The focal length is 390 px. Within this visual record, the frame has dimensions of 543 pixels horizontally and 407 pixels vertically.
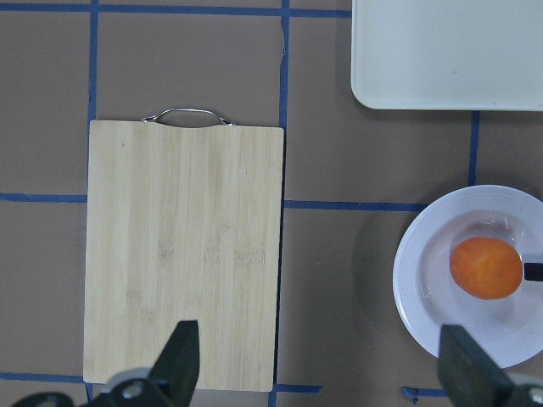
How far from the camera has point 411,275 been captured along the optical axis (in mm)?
478

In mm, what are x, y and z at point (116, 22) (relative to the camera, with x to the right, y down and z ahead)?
(-200, -233, 500)

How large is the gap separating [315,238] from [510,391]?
401 millimetres

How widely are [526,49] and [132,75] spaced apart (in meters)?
0.50

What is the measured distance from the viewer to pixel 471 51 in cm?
49.0

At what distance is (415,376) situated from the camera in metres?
0.51

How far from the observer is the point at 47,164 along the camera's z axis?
1.672ft

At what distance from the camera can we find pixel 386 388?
513mm

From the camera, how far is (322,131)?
1.641 ft

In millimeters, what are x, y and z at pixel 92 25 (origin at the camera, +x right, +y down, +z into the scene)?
(-231, -229, 501)

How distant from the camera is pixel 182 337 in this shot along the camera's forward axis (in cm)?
13.6

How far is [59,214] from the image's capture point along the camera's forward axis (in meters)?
0.51

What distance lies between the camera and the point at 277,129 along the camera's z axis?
491mm

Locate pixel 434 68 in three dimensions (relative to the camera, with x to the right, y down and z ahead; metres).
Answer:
(0.201, -0.171, 0.492)

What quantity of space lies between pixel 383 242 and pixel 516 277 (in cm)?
14.9

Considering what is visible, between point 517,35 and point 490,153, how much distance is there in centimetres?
15.0

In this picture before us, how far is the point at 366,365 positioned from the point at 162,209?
0.33m

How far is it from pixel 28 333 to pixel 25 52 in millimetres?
368
